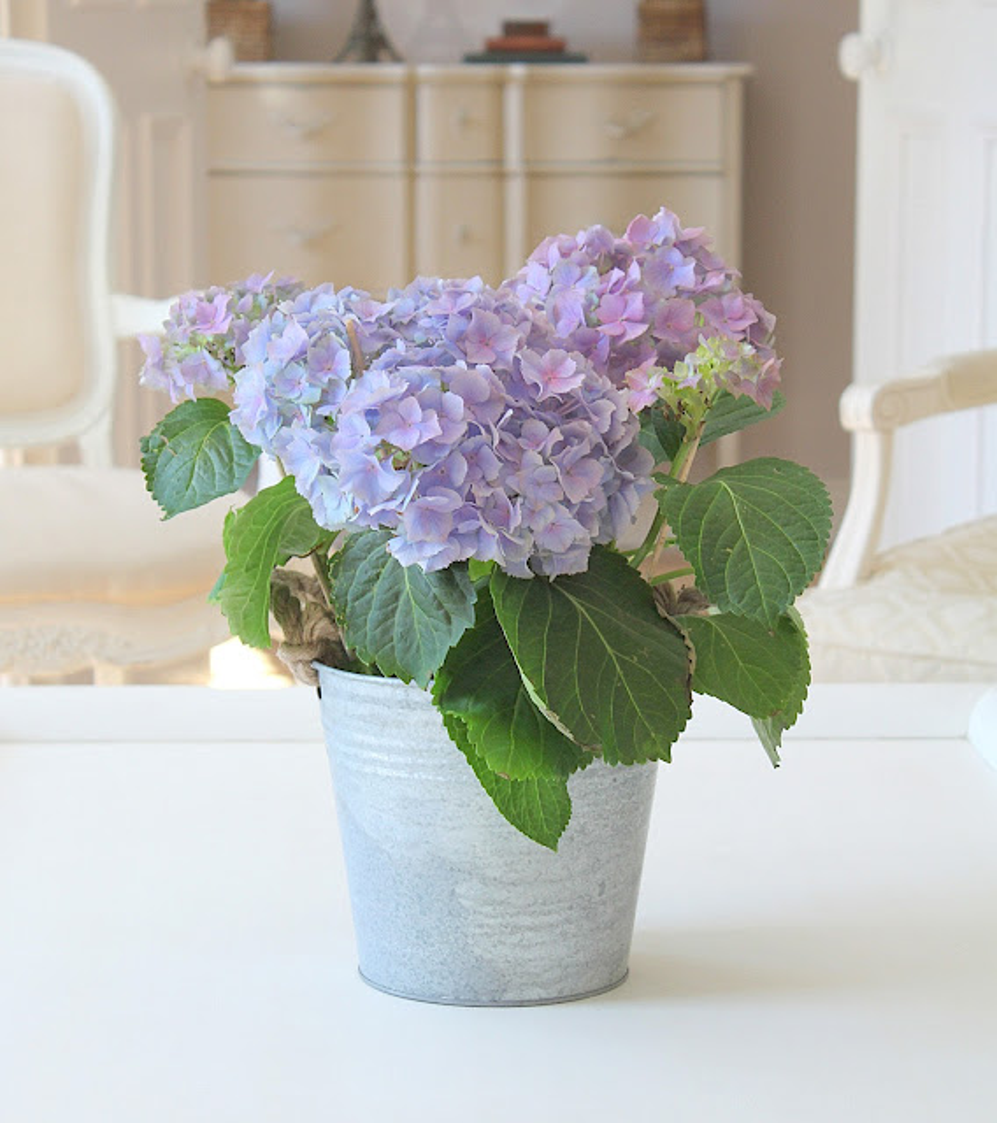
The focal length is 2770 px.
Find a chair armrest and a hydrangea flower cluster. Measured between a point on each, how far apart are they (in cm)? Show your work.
Chair armrest: at (878, 446), depth ~ 311.6 cm
Hydrangea flower cluster: at (443, 427), depth ~ 129.9 cm
Difference across the image ~ 45.9 cm
Depth difference = 311.6 - 129.9 = 181.7 cm
Straight-line distance = sqrt(difference across the image**2 + depth difference**2) = sqrt(45.9**2 + 181.7**2) = 187.4 cm
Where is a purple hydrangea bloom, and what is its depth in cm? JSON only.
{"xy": [652, 307], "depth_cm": 138.8}
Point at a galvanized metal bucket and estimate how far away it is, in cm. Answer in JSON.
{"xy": [474, 860], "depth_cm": 145.2}
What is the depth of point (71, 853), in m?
1.754
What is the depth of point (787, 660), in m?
1.421
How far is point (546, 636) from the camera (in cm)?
134.6
